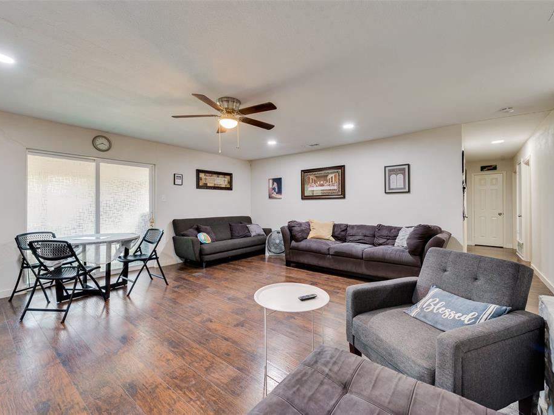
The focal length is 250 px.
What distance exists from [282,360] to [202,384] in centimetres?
58

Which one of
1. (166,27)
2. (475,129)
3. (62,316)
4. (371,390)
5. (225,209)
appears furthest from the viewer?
(225,209)

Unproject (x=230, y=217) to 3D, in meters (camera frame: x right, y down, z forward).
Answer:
(-1.18, 0.24, 6.20)

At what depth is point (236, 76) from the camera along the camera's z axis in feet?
7.75

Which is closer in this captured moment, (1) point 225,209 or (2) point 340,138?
(2) point 340,138

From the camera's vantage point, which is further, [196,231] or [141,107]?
[196,231]

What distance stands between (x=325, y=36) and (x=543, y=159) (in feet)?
13.3

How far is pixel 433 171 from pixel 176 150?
4.86 m

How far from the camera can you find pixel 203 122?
3624mm

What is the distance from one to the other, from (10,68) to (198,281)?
3.16 metres

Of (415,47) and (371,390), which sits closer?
(371,390)

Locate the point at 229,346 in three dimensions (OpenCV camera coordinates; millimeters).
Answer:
(-398, 1161, 2061)

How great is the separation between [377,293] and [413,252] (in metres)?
2.12

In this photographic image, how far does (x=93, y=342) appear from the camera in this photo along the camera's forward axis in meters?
2.11

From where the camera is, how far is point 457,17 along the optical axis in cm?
165

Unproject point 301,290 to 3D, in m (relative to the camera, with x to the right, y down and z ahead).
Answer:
(0.19, 0.66, 1.95)

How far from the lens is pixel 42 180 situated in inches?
142

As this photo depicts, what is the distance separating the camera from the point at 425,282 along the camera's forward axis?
1.79m

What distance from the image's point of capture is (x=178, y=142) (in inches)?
190

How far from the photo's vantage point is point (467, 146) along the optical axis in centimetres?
519

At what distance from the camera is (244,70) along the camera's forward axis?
7.44 ft

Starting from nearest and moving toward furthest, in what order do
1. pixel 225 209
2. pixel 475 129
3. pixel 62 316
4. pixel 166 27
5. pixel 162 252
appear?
pixel 166 27 < pixel 62 316 < pixel 475 129 < pixel 162 252 < pixel 225 209

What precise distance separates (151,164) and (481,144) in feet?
21.7
